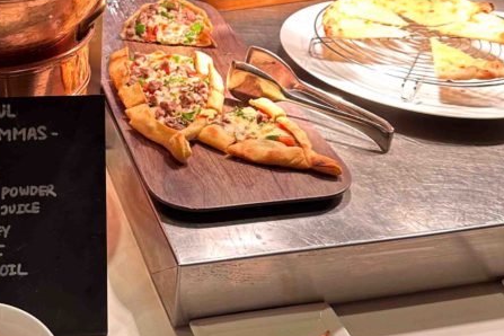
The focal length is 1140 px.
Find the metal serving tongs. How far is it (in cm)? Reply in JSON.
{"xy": [300, 93], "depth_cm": 122.1}
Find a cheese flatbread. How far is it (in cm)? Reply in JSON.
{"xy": [415, 17], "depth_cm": 136.0}
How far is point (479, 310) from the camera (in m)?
1.080
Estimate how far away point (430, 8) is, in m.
1.374
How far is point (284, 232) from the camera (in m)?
1.032
